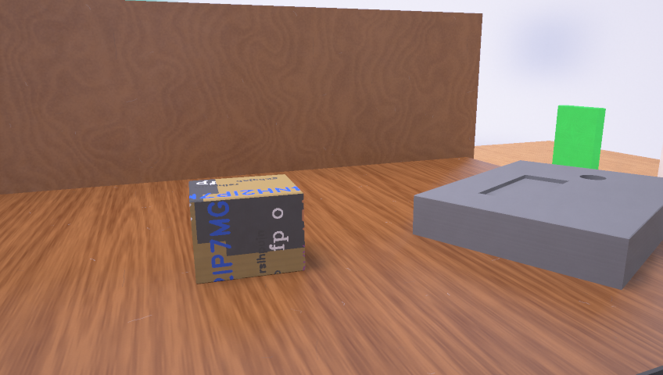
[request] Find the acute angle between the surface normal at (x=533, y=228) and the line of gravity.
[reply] About 90°.
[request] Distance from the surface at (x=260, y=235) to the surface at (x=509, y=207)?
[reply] About 167 millimetres.
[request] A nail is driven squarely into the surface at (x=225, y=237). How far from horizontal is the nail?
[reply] About 0°.
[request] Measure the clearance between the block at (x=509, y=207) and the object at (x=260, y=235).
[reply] About 94 millimetres.
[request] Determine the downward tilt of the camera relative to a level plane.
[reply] About 14°.
